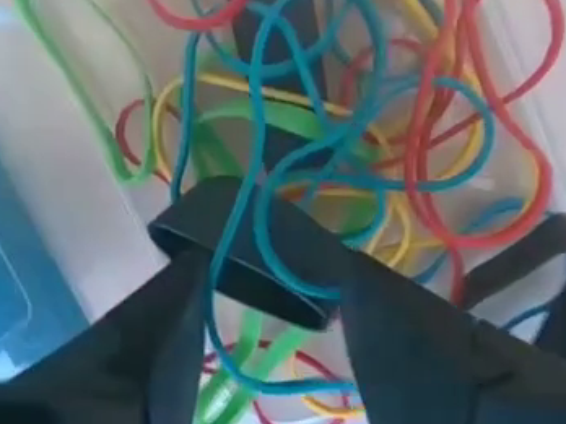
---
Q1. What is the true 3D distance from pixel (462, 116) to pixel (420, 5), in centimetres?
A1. It comes to 3.0 centimeters.

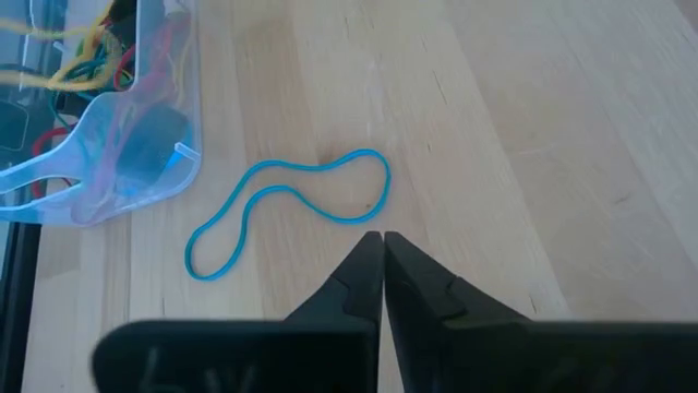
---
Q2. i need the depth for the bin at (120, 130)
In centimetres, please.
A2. Maybe 18.0 centimeters.

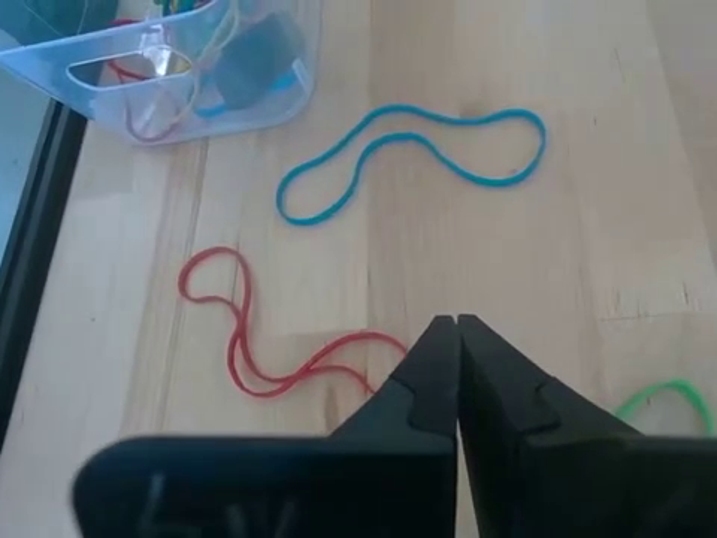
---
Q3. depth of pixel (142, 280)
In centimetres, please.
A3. 25.7 centimeters or so.

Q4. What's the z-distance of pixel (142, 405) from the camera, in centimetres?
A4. Close to 23.2 centimeters.

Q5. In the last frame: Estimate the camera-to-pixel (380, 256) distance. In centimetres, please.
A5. Close to 22.0 centimeters.

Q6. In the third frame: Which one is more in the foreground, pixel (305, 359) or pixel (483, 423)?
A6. I'd say pixel (483, 423).

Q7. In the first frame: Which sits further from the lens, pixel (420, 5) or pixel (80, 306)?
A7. My answer is pixel (80, 306).

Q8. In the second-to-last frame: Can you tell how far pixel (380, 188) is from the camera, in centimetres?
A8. Looks like 18.5 centimeters.

